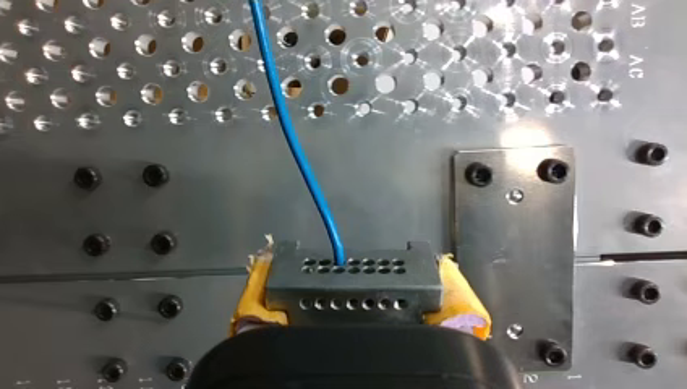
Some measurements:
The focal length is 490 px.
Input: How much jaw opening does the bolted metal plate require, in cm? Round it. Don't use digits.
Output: Five centimetres
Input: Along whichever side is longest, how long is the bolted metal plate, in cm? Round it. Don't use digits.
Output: Nine centimetres
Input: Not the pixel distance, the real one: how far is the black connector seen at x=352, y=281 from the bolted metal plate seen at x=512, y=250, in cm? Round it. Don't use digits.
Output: Twelve centimetres
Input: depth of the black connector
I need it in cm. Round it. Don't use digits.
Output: Eleven centimetres
